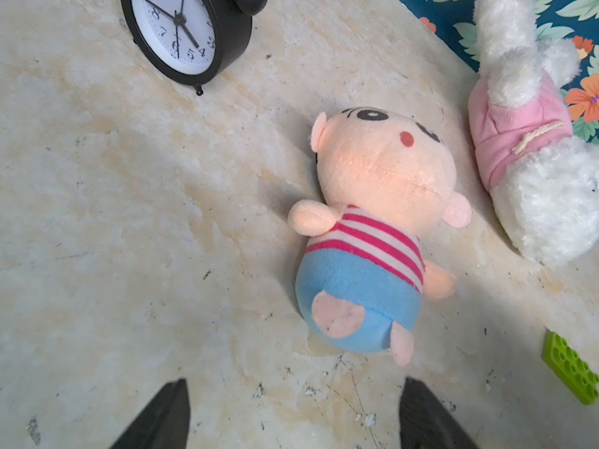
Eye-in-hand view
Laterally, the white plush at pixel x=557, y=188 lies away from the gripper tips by 240 mm to the right.
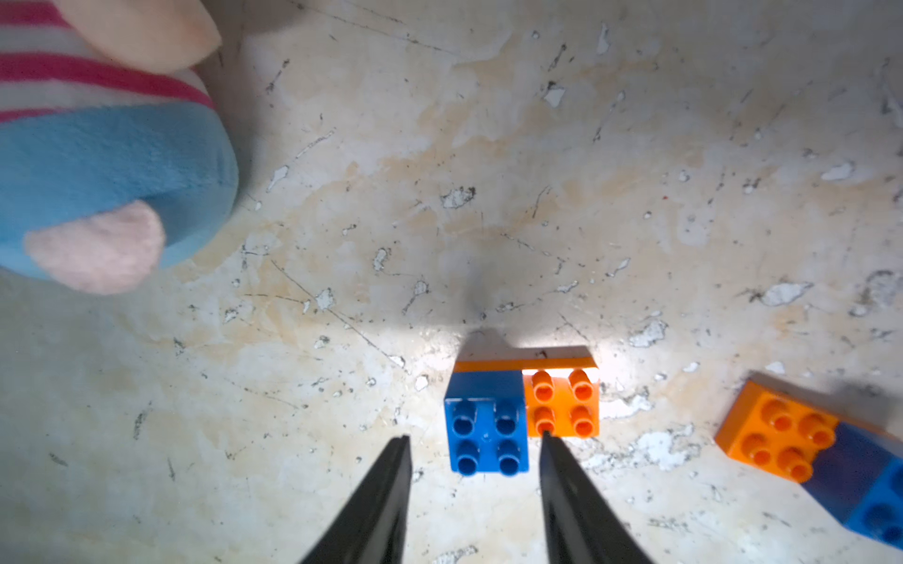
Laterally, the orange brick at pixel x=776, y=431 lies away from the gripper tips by 125 mm to the right.
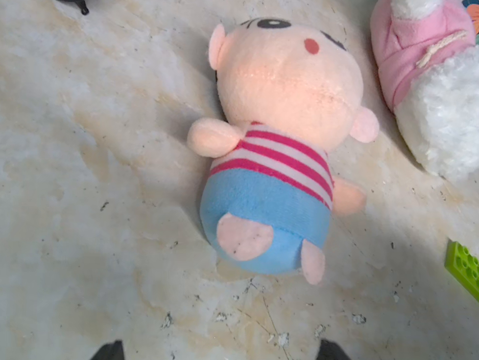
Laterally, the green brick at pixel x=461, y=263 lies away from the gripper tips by 241 mm to the right.
